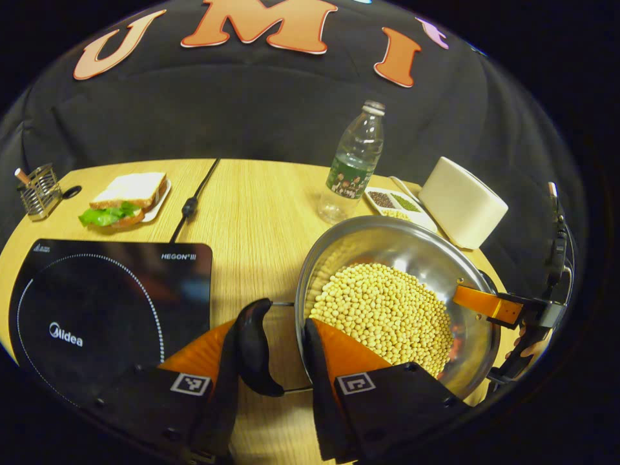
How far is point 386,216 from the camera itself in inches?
9.87

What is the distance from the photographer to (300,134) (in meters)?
0.449

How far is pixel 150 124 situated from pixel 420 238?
0.624 m

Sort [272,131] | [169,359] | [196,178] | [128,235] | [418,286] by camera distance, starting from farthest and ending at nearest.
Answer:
[272,131] → [196,178] → [418,286] → [128,235] → [169,359]

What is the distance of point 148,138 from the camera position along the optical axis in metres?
0.352

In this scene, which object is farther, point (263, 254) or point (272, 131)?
point (272, 131)

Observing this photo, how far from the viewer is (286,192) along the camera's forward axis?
361mm

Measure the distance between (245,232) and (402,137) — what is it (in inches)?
18.57

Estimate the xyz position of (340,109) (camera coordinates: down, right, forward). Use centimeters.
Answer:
(-32.2, 8.6, 40.1)

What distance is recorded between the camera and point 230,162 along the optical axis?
418 millimetres

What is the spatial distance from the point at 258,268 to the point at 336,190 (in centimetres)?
16.9

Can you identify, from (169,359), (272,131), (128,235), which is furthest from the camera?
(272,131)

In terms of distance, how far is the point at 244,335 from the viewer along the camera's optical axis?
109 mm

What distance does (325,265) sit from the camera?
20.7 centimetres

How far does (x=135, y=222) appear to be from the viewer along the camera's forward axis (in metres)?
0.215

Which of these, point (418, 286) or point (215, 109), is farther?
point (215, 109)

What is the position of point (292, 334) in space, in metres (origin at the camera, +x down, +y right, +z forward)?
(0.112, -0.013, 0.179)

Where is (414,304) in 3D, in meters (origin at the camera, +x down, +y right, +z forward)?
(0.104, 0.142, 0.231)

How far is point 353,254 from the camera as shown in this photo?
244 mm

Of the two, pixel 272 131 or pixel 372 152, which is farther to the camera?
pixel 272 131

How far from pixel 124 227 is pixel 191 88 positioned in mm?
390

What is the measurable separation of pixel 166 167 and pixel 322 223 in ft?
1.195

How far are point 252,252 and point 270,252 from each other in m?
0.021
